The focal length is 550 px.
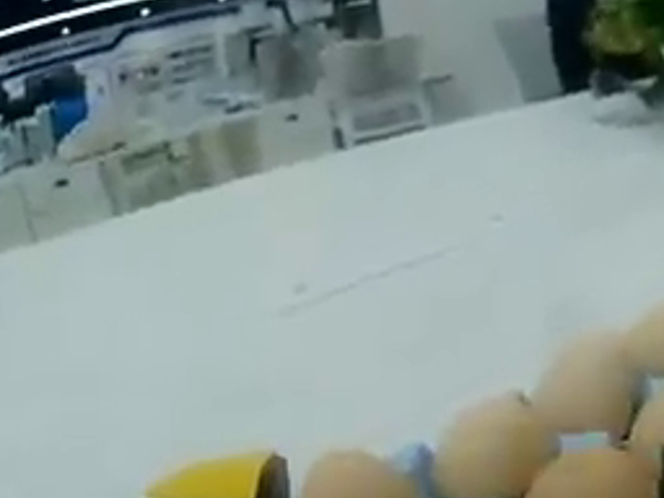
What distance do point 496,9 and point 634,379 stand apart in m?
3.428

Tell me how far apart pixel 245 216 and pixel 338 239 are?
21.7cm

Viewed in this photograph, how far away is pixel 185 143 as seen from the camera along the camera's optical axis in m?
2.825

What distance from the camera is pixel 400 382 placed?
302mm

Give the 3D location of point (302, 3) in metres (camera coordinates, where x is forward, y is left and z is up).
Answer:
(4.930, 0.369, 2.319)

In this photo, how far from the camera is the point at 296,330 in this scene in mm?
390

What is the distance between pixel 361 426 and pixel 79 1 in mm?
5768

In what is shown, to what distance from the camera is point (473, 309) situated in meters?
0.360

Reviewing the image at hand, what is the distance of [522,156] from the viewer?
2.410ft

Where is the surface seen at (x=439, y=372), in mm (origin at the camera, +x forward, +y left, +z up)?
(301, -59, -70)

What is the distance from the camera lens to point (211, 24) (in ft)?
16.481

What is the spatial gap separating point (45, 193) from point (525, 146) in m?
2.227

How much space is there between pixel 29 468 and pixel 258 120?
2641 mm

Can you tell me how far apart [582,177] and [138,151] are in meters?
2.565

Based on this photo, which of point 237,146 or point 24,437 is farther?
point 237,146

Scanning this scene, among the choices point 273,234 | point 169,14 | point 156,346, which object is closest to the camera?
point 156,346

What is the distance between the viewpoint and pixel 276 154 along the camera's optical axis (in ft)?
9.226

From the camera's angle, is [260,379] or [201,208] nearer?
[260,379]

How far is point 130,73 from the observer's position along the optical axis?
16.478 ft

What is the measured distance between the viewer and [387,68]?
2897 mm

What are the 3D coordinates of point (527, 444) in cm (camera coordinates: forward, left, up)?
(16.0, -5.9, -6.4)

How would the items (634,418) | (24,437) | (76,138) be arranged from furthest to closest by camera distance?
1. (76,138)
2. (24,437)
3. (634,418)

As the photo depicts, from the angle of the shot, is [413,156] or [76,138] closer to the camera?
[413,156]
